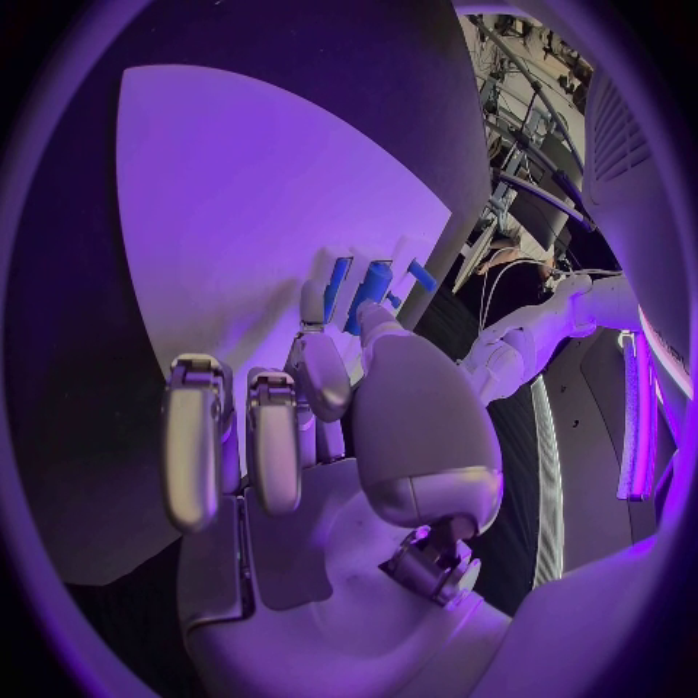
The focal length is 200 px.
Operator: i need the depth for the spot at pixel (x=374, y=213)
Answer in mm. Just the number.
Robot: 142
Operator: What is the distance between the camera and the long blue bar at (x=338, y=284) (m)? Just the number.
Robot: 0.141
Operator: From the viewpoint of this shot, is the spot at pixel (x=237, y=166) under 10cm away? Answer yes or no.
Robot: yes
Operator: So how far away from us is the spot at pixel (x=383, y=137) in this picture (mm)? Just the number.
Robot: 100
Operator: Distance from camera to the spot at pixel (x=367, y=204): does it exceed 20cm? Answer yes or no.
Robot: no
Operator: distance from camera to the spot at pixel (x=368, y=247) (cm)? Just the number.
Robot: 16.2
